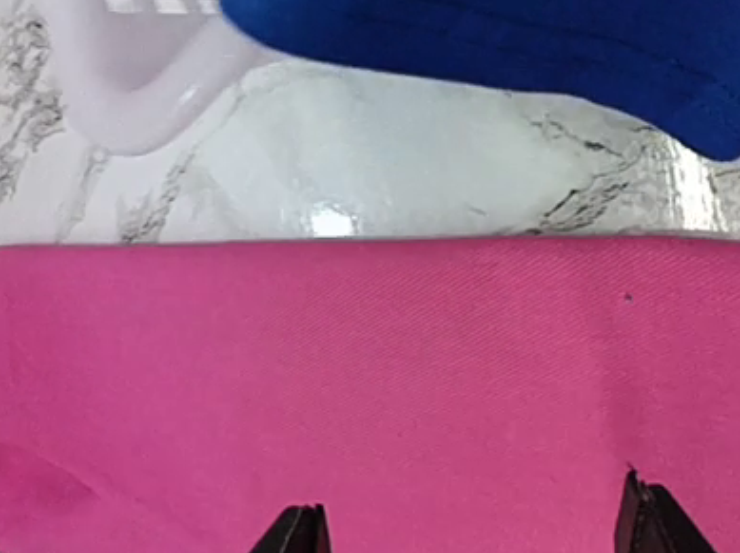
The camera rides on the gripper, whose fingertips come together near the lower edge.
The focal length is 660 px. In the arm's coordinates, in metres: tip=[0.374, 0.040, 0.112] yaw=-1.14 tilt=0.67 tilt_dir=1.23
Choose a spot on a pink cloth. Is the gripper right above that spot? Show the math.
Pink cloth: pixel (428, 382)
Going straight down, the gripper lands at: (617, 388)
Offset right in the picture ≈ -0.062 m
Offset up in the picture ≈ -0.006 m
Picture right, in the arm's axes = (cos(yaw), sin(yaw)) = (cos(-1.14), sin(-1.14)) = (0.418, -0.909)
Picture up, in the arm's axes = (-sin(yaw), cos(yaw)) = (0.909, 0.418)
Move = offset right × picture right + offset up × picture up = -0.062 × (0.418, -0.909) + (-0.006) × (0.909, 0.418) = (-0.031, 0.054) m
Target = tip + move = (0.374, 0.040) + (-0.031, 0.054) = (0.343, 0.094) m
Distance to move = √((-0.031)² + 0.054²) = 0.062 m
Lined up (within 0.02 m)? 0.062 ≥ 0.02, so no
